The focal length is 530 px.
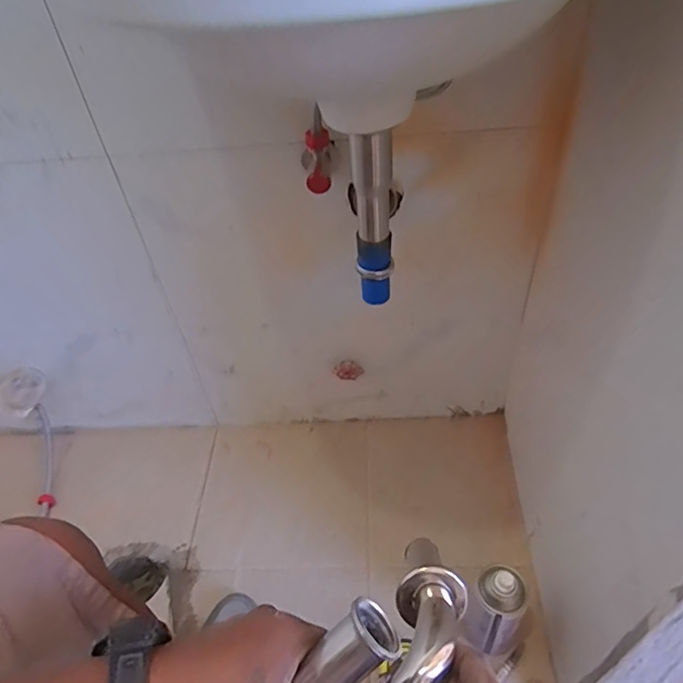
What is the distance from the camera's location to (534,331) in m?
0.809

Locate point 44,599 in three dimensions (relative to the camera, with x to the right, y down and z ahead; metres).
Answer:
(-0.220, 0.191, 0.390)

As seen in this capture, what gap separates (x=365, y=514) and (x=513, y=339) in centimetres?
38.2

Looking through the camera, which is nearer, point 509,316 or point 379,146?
point 379,146

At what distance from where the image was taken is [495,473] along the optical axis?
90.4 cm

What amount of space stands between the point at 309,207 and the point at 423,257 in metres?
0.177

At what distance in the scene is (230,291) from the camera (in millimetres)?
815

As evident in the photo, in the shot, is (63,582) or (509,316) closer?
(63,582)

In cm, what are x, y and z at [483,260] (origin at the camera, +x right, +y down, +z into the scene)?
(20.5, -11.7, 76.1)

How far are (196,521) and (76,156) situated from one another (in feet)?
2.029

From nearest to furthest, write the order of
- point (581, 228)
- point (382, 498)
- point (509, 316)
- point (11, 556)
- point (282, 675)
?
point (282, 675), point (11, 556), point (581, 228), point (509, 316), point (382, 498)

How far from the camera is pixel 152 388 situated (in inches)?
40.28

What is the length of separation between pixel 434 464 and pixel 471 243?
39.2 centimetres

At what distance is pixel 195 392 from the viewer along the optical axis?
3.333ft

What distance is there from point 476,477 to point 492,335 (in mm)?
247

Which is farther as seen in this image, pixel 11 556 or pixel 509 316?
pixel 509 316

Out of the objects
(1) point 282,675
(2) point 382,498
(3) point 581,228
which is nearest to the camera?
(1) point 282,675

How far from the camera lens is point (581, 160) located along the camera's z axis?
2.083ft

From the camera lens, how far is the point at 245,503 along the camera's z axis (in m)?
0.946

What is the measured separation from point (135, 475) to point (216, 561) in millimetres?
258

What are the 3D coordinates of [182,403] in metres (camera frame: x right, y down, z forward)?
(-0.313, 0.122, 1.039)

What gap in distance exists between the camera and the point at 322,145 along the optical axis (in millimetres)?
609

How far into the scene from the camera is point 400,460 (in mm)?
931
